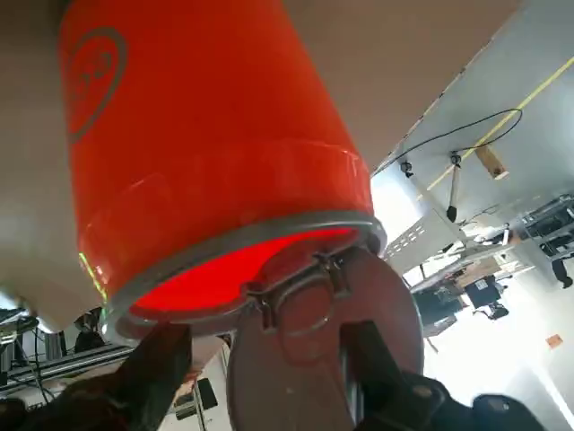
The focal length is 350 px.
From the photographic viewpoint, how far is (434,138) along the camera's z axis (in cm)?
217.0

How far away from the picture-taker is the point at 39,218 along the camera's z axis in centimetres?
39.3

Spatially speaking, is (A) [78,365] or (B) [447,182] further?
(B) [447,182]

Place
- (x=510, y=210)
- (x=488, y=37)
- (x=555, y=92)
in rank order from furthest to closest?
1. (x=510, y=210)
2. (x=555, y=92)
3. (x=488, y=37)

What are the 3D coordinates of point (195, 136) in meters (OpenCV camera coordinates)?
(-0.039, -0.035, 0.144)

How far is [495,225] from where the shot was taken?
4.829 metres

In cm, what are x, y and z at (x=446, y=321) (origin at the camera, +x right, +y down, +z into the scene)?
(110.7, 72.6, 244.1)

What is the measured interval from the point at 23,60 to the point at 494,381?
5848 millimetres

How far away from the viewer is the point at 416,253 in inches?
96.25

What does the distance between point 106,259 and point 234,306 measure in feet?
0.417

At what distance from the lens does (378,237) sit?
0.191m

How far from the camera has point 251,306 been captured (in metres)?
0.258

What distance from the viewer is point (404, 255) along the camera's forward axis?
8.326ft

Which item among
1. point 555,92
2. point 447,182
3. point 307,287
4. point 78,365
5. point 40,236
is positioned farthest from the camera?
point 447,182

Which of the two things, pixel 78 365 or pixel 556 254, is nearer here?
pixel 78 365

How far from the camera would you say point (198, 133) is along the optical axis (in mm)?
145

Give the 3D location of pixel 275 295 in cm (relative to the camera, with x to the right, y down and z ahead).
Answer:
(-1.0, 5.5, 25.0)

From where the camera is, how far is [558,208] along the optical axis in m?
5.219

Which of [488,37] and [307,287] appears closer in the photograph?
[307,287]

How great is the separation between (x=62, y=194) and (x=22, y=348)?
4.047ft

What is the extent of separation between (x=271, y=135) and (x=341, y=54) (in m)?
0.234

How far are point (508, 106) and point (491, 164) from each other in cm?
45.0

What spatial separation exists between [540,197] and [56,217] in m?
5.236
